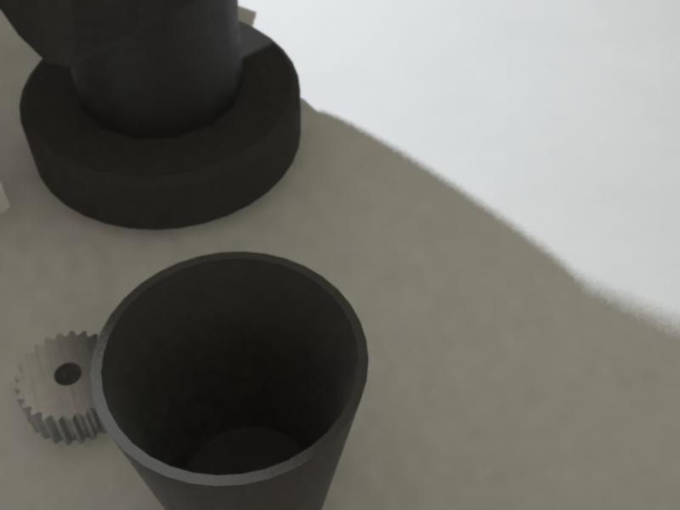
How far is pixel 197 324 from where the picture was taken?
0.288 meters

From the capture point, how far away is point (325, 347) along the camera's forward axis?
280 millimetres

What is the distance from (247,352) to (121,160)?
0.129 metres

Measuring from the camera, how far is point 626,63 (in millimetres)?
496

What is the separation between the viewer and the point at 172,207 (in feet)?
1.275

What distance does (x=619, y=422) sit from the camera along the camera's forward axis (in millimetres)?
344

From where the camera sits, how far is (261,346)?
30.1 cm

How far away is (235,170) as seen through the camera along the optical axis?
38.8 centimetres

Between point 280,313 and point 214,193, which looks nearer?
point 280,313

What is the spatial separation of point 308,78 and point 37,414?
24.6 cm

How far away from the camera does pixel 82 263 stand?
1.279 ft

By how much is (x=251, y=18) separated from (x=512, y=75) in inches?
6.33

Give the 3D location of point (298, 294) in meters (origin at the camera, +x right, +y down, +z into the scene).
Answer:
(-0.013, 0.013, 0.277)

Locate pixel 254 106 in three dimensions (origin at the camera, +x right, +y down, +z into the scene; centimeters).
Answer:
(-4.1, -7.2, 41.0)

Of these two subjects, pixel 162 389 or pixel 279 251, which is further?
pixel 279 251

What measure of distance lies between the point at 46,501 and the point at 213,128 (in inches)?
7.08

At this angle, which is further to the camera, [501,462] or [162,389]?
[501,462]
